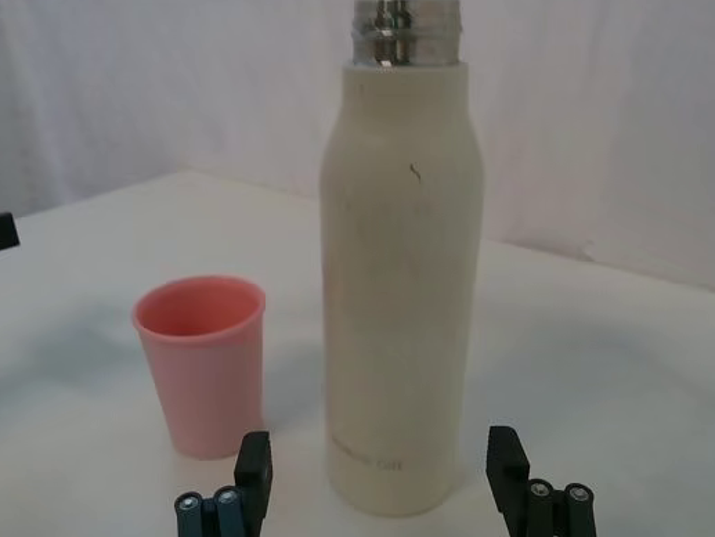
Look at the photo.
- From where this photo was taken, how far away is the spot at pixel (237,364)? (in inches) Tell me briefly.
- 10.8 inches.
- The spot at pixel (270,367) from the spot at pixel (165,148), distance? (in inches) Answer in a sentence.
- They're about 22.1 inches apart.
- how far behind the spot at pixel (646,439), depth-wise, is the spot at pixel (165,148)? (in inches) Answer in a sentence.
- The spot at pixel (165,148) sits 20.2 inches further back.
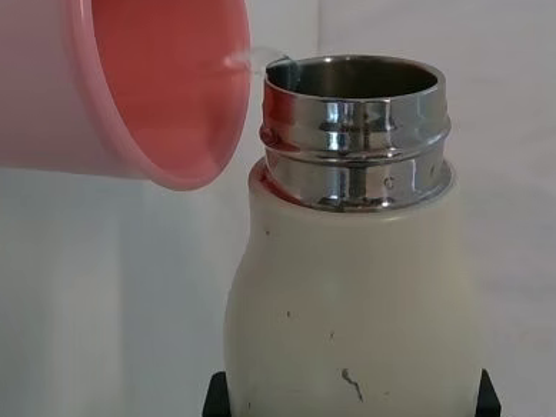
- From where this photo was taken, how far away is the spot at pixel (170,297)? (in inches) Tell me briefly.
- 10.8 inches.
- The spot at pixel (23,66) from the spot at pixel (416,357), distance? (in inches) Answer in a sentence.
- They're about 3.9 inches apart.
- how far behind the spot at pixel (86,67), depth-wise, is the spot at pixel (266,220)? (in inches) Answer in a sentence.
- The spot at pixel (266,220) sits 1.2 inches further back.
